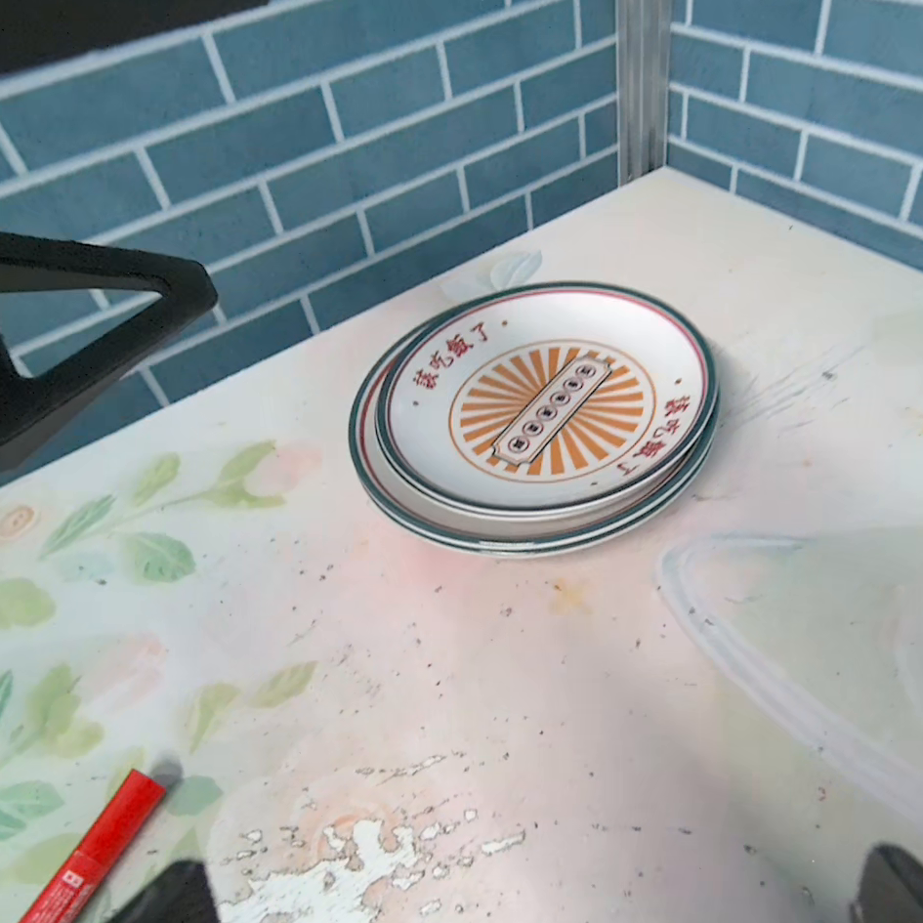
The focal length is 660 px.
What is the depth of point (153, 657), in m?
0.32
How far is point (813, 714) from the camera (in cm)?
26.5
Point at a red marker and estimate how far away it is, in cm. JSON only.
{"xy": [68, 896], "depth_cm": 24.2}
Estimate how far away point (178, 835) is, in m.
0.26
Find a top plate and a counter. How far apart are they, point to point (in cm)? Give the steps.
Top plate: at (547, 405), depth: about 35.6 cm
Counter: at (586, 708), depth: about 27.7 cm
Offset in the image plane: about 13.1 cm
Depth offset = 35.6 - 27.7 = 7.9 cm
Distance = sqrt(offset in the image plane^2 + depth offset^2) = sqrt(13.1^2 + 7.9^2) = 15.3 cm
